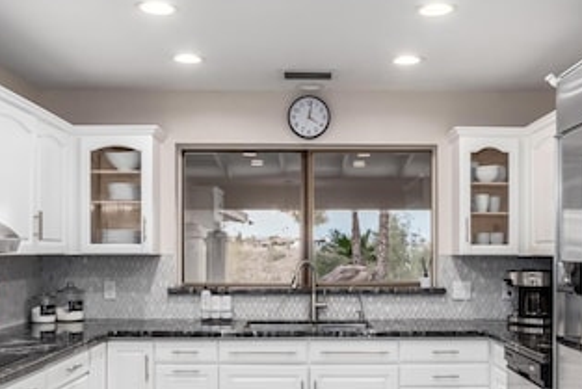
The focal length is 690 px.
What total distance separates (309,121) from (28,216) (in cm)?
196

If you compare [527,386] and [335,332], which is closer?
[527,386]

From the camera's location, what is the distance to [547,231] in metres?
4.00

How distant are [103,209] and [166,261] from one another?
571mm

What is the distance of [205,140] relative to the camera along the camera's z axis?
4.86m

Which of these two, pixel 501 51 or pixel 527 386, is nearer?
pixel 527 386

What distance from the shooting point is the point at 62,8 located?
3.24 meters

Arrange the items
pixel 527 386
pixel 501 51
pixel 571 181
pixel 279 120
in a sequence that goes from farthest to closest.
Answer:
pixel 279 120
pixel 501 51
pixel 527 386
pixel 571 181

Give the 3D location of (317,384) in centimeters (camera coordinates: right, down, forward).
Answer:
(15, 112, 399)

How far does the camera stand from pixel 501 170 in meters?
4.48

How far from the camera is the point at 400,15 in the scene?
3303mm

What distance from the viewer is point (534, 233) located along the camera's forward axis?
13.8 feet

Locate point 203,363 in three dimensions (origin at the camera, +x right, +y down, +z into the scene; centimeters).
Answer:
(-52, 100, 403)

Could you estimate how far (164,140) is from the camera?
15.8 feet

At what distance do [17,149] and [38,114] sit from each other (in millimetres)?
365

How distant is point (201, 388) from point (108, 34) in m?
2.03

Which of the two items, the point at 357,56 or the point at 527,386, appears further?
the point at 357,56

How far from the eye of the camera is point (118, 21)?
3421mm

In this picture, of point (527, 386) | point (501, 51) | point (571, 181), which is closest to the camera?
point (571, 181)

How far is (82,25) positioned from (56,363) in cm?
165

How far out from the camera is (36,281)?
473 cm

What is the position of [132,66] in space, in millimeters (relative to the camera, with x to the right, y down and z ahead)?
(-940, -756, 4233)

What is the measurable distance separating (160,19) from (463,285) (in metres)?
2.69
